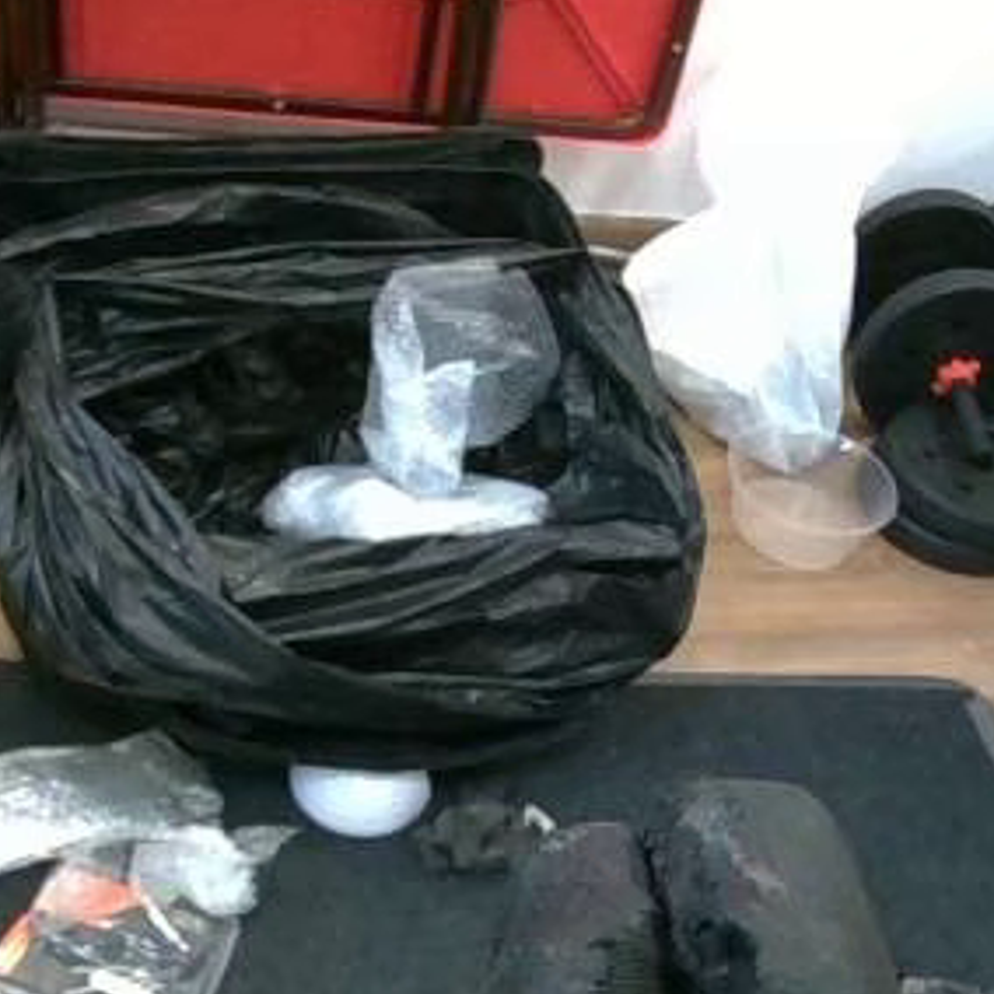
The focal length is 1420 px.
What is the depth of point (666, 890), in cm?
8.4
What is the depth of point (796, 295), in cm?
128.2
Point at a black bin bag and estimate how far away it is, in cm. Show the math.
Position in the image: (166, 348)
Opposite edges: (332, 166), (332, 761)
Apparent size = 761 − 166 = 595 px
Real size ≈ 42.0 cm
Distance from the camera = focal length × real size / apparent size = 1420 × 42.0 / 595 = 100.2 cm
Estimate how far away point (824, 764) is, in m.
1.070
